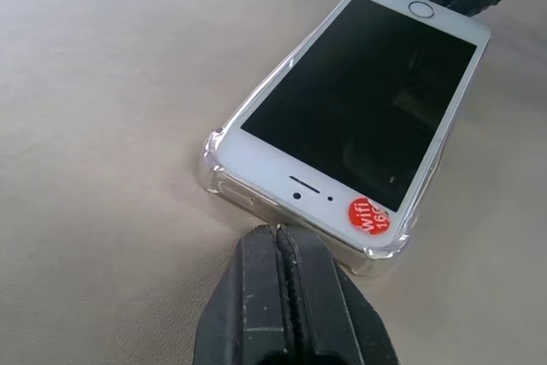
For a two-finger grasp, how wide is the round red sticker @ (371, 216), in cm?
Close to 1.1 centimetres.
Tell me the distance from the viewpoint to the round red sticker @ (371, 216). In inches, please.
That's 3.9 inches.
